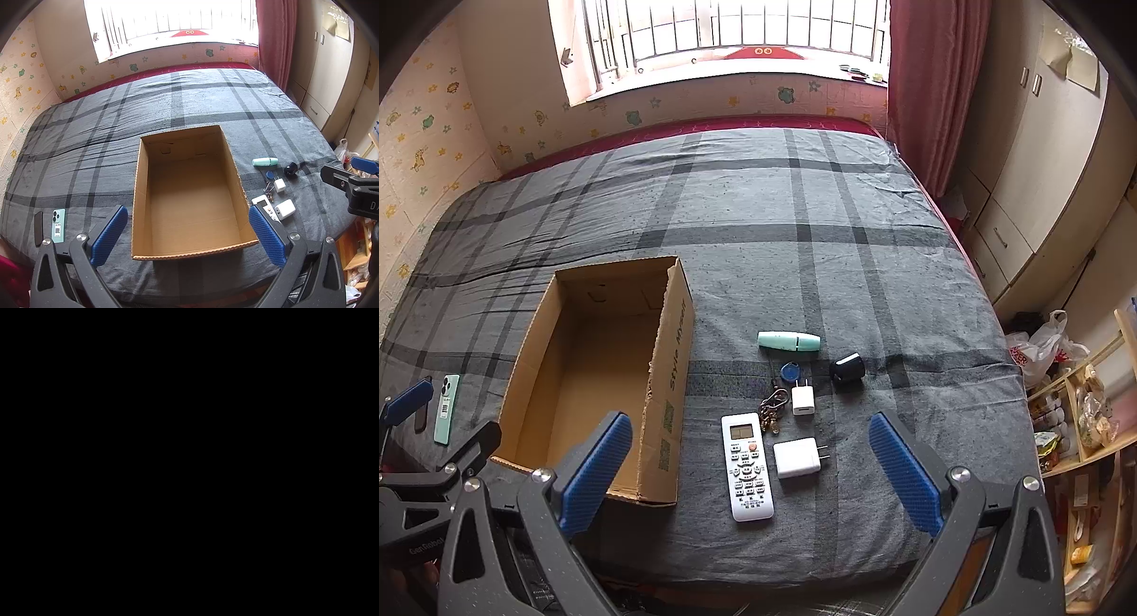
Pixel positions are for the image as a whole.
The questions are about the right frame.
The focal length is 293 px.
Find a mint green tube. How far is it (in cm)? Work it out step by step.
Location: (790, 341)
Opposite edges: (756, 339), (820, 343)
Size in the image = sqrt((820 - 756)^2 + (343 - 339)^2) = 64 px
True size: about 8.9 cm
Depth = focal length * true size / size in the image = 293 * 8.9 / 64 = 40.7 cm
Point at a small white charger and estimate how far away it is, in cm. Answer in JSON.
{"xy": [802, 398], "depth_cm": 35.3}
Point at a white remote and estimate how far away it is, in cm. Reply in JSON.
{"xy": [747, 466], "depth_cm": 31.1}
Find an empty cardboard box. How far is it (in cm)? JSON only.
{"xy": [675, 359], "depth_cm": 34.0}
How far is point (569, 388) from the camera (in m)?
0.38
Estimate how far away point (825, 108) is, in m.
0.99
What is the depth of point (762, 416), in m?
0.36
